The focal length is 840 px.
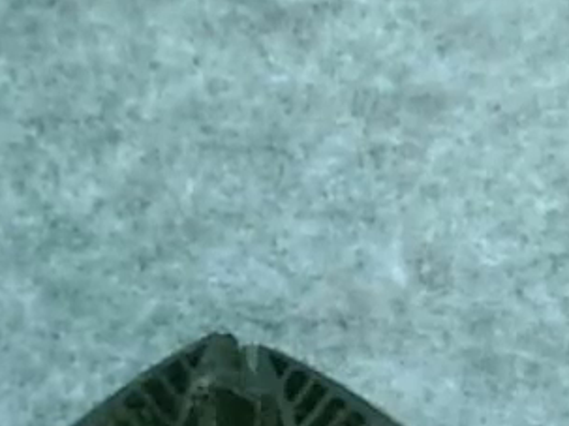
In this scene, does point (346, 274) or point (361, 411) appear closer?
point (361, 411)

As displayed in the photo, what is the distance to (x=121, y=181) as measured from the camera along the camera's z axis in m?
0.127

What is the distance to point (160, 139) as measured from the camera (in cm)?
12.7

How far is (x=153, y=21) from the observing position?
0.416 feet

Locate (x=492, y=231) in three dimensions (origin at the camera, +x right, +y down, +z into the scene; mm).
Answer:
(31, 3, 125)

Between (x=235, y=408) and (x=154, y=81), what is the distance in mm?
50

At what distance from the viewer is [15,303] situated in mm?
127

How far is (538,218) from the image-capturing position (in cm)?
12.5

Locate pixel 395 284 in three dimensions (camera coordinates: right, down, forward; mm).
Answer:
(17, 11, 126)

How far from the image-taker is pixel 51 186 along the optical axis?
127 millimetres

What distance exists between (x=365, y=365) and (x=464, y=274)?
20 millimetres

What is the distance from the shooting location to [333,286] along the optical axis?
12.6 centimetres

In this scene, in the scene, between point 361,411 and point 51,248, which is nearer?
point 361,411

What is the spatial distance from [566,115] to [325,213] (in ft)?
0.128

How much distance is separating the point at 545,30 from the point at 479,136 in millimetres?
19

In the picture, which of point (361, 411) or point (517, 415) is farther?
point (517, 415)

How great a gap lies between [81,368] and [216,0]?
2.30 inches

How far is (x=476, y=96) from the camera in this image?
12.6 centimetres

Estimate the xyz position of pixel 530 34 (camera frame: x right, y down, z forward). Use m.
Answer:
(0.037, -0.027, 0.126)

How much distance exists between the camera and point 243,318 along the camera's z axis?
0.414 feet

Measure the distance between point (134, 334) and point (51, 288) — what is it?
0.046ft
